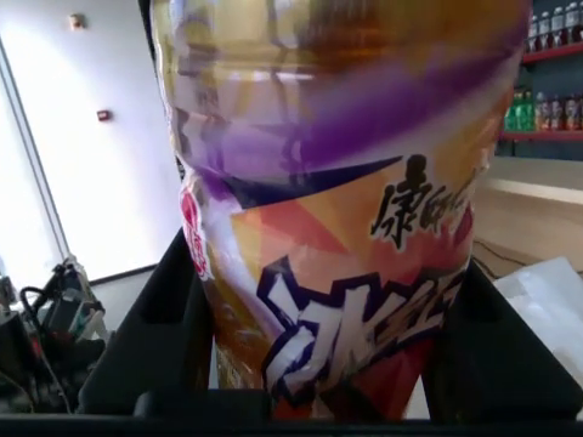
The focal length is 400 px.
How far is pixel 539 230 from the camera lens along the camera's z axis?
689mm

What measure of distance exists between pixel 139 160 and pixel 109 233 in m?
0.64

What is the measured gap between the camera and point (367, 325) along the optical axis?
0.07 meters

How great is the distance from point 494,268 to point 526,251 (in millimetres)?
81

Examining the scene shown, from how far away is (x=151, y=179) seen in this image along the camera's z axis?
3.22 m

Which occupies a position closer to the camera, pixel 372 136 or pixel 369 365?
pixel 372 136

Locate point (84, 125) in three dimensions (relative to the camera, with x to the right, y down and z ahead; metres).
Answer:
(-1.572, -0.705, 2.956)

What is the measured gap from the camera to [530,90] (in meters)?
2.28

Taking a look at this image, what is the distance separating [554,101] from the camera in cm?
197.5

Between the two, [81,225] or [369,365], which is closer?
[369,365]

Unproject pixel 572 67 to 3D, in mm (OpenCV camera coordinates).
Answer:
(1449, -781, 2077)

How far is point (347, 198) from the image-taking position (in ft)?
0.21

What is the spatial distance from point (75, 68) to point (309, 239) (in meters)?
3.43

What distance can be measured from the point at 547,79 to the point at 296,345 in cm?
267.4

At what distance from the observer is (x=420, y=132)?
0.06 m

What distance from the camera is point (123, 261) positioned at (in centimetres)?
323.7

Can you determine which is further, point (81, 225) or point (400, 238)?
point (81, 225)

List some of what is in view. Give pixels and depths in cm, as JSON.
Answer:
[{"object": "bottle", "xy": [341, 182], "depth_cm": 6.2}]
